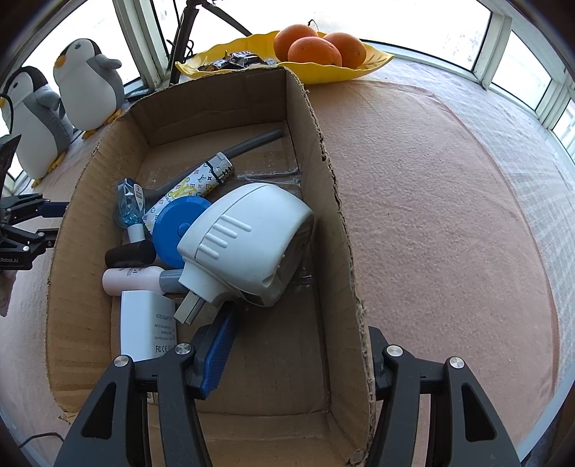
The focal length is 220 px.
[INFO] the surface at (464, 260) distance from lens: 13.6 cm
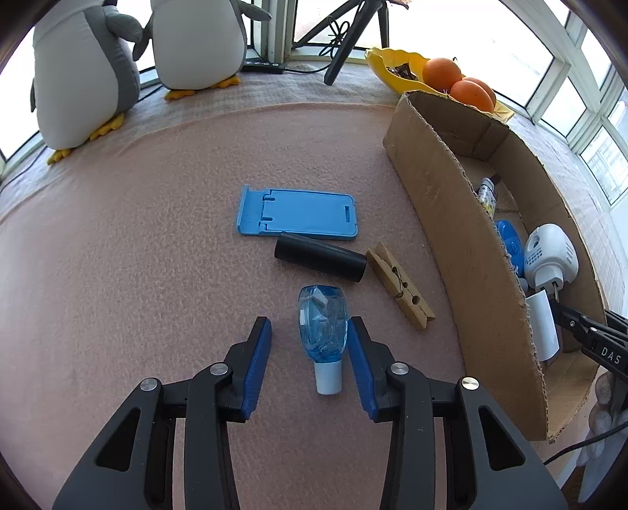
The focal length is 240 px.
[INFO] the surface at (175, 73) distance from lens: 19.5 cm
